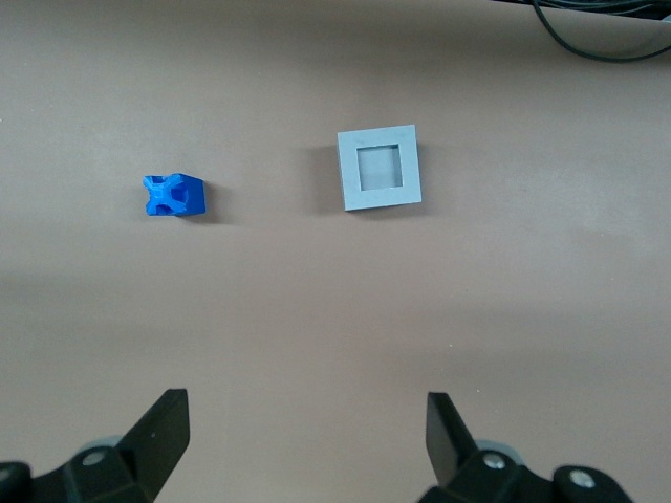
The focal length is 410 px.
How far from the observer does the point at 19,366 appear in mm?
548

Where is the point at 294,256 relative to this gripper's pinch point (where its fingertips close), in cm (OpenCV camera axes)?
(-5.3, -4.8, 39.8)

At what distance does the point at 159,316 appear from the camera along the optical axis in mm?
551

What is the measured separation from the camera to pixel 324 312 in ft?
1.835

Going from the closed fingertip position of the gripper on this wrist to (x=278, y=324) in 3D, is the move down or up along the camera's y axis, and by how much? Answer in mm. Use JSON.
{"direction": "down", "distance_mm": 46}

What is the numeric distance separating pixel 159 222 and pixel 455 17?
486mm

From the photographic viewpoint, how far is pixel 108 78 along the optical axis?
1.732ft

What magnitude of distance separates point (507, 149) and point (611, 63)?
187 millimetres

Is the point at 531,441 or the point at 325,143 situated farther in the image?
the point at 531,441

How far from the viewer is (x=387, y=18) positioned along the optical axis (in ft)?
1.762

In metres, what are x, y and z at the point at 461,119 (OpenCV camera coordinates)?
(0.166, -0.181, 0.550)

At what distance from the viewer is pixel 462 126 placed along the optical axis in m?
0.550

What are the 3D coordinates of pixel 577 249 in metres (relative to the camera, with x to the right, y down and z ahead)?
(0.335, -0.003, 0.567)

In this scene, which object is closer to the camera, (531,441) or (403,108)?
(403,108)

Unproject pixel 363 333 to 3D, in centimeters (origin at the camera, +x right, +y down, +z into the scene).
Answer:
(3.2, 11.4, 56.3)

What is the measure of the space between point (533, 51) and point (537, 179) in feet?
0.572

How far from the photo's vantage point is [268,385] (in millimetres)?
563

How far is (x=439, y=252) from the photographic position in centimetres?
56.0

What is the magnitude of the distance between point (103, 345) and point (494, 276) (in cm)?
55.0

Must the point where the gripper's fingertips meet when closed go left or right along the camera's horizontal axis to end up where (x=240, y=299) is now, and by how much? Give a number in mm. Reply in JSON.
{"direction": "left", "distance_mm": 127}

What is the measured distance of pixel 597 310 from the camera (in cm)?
57.3

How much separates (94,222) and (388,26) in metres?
0.474

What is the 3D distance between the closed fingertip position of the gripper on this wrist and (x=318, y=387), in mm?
433

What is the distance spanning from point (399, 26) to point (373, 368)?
468 millimetres
